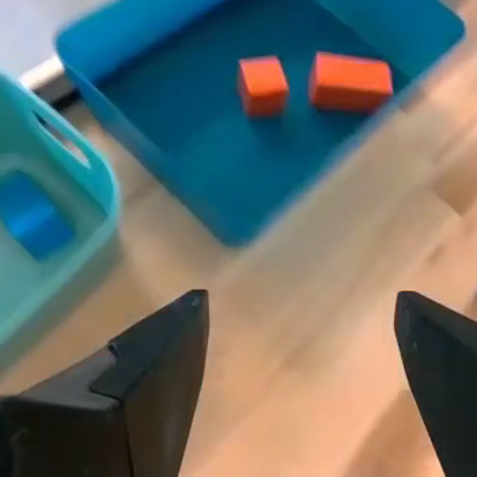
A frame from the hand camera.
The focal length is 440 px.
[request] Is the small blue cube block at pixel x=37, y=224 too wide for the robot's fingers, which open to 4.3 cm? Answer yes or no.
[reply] No
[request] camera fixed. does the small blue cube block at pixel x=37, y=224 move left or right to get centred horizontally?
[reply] right
